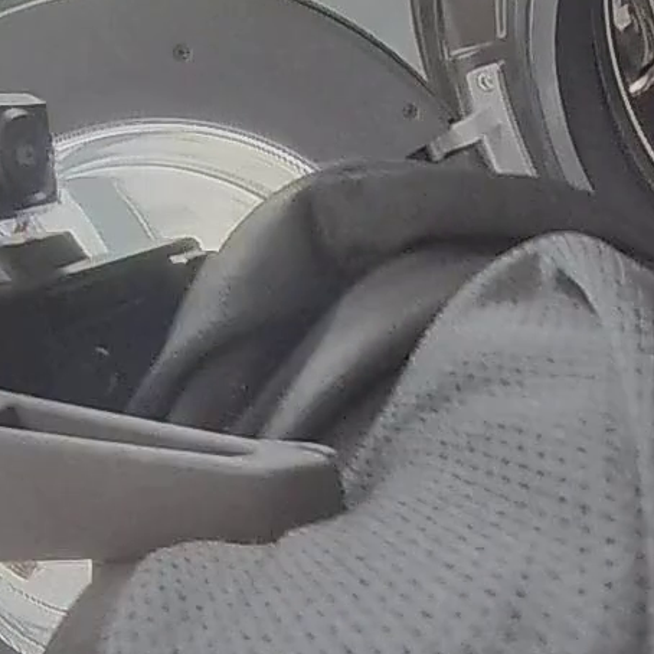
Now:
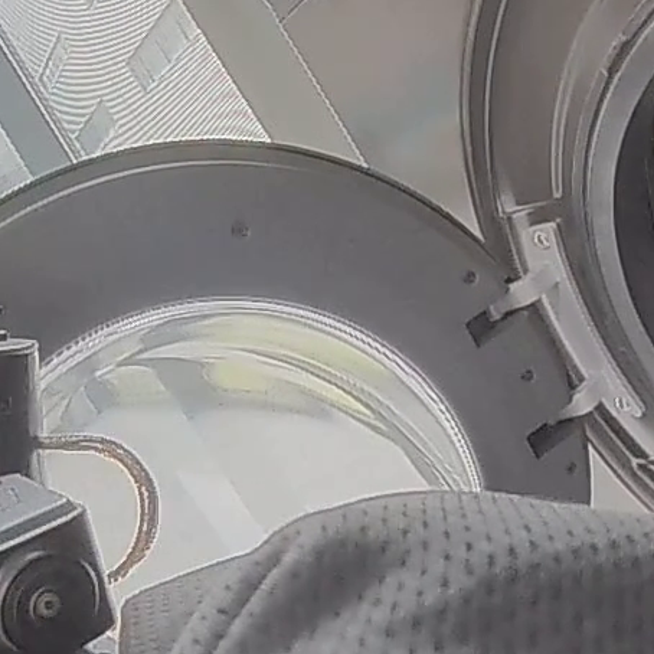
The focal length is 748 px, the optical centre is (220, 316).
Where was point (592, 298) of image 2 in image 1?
[534, 143]
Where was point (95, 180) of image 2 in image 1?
[32, 3]
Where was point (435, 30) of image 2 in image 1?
out of view
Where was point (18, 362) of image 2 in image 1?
moved
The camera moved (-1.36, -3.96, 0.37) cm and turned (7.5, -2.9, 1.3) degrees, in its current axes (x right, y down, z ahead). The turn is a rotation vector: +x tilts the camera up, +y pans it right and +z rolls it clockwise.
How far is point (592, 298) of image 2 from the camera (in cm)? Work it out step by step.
In image 1: (534, 143)
Lens distortion: too large to triangulate
Estimated depth ≈ 39.2 cm
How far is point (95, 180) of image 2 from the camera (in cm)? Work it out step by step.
In image 1: (32, 3)
Lens distortion: too large to triangulate
Estimated depth ≈ 37.1 cm
